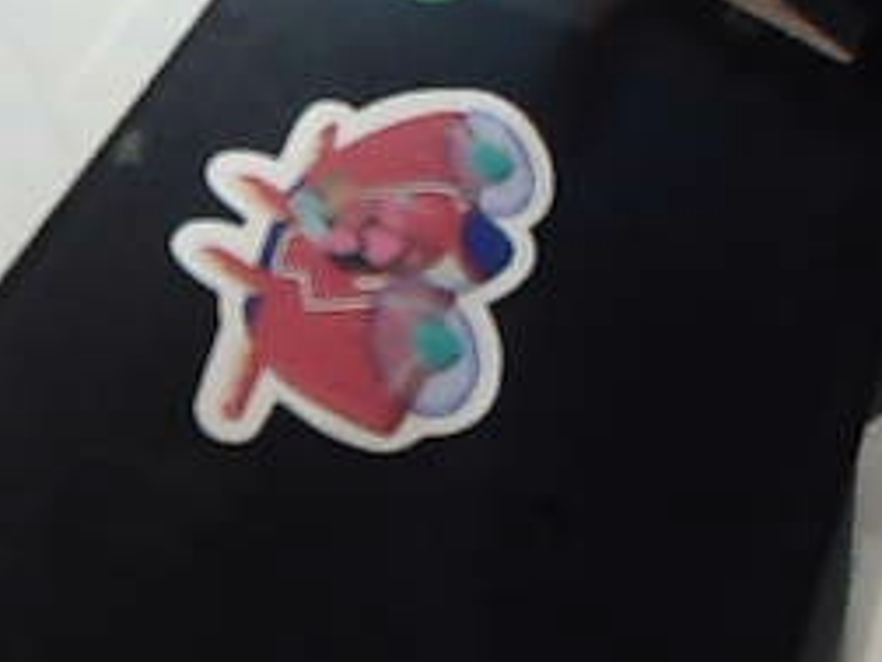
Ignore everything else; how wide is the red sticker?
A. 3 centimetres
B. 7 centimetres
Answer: A
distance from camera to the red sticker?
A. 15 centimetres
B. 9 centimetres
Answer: A
